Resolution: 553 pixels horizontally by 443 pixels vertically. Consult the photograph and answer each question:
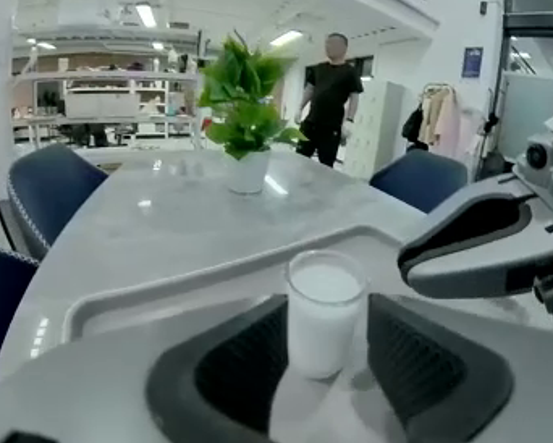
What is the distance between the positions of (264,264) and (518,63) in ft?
13.738

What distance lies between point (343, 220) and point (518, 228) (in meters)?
0.364

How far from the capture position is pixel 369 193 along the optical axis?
608 mm

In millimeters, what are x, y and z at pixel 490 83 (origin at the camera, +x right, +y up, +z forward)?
(2833, 1799, 2136)

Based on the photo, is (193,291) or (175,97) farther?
(175,97)

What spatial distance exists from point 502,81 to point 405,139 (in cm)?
185.9

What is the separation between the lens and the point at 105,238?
1.198 feet

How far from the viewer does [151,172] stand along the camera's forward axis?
66.1 centimetres

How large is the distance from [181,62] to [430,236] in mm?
2741

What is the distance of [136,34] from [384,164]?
13.497 ft

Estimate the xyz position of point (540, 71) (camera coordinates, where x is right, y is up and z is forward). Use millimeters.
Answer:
(3372, 1843, 1619)

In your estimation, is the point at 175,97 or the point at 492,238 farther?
the point at 175,97

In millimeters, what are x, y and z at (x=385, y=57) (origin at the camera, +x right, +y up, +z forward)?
(2026, 3168, 3719)

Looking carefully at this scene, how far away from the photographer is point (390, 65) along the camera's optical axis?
3661mm

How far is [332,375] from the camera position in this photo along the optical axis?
0.196m

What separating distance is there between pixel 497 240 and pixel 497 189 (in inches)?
2.34

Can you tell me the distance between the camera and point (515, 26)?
5.352ft

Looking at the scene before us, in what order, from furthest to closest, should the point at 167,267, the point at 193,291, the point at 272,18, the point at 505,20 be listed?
1. the point at 272,18
2. the point at 505,20
3. the point at 167,267
4. the point at 193,291

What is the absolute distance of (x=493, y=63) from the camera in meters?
2.012

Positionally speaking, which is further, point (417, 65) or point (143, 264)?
point (417, 65)

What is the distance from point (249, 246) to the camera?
37.1 cm

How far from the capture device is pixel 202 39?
1950 mm

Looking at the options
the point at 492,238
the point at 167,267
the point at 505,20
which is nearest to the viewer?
the point at 492,238
